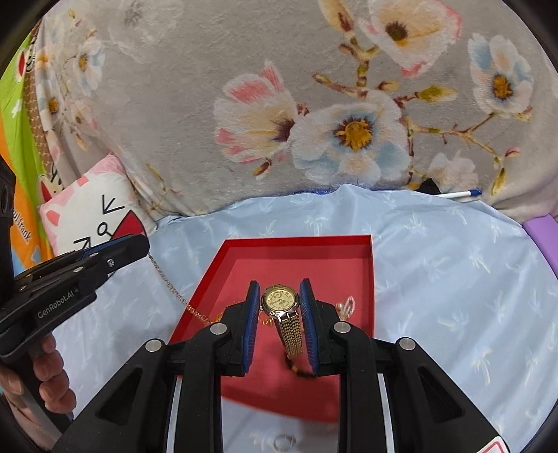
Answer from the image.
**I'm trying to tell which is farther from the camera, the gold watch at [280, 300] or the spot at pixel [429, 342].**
I think the spot at pixel [429, 342].

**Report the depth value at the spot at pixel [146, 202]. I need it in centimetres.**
Approximately 59.8 cm.

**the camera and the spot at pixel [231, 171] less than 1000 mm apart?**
Yep.

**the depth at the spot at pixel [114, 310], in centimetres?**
Looks like 36.1 cm.

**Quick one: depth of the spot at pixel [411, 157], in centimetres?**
Estimated at 32.8 cm.

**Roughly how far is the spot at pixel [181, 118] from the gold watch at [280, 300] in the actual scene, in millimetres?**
Around 408 mm, point to point.

